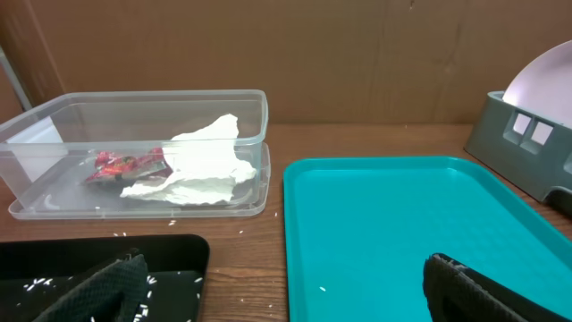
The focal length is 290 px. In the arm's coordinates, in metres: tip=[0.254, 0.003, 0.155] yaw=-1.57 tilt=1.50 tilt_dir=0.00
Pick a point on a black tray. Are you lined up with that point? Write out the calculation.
Black tray: pixel (54, 259)
Where the gripper would land if lowered straight down: below the image
Gap right in the image ~ -0.219 m
Gap up in the image ~ 0.123 m
Image right, in the arm's axes = (cos(yaw), sin(yaw)) = (cos(-1.57), sin(-1.57)) = (0.001, -1.000)
Image up, in the arm's axes = (-sin(yaw), cos(yaw)) = (1.000, 0.001)
Move = gap right * image right + gap up * image up = -0.219 * (0.001, -1.000) + 0.123 * (1.000, 0.001) = (0.123, 0.219) m
New position = tip + move = (0.254, 0.003) + (0.123, 0.219) = (0.377, 0.222) m
Length of the move = sqrt(0.123**2 + 0.219**2) = 0.251 m
Lined up (within 0.02 m)? 0.251 >= 0.02, so no
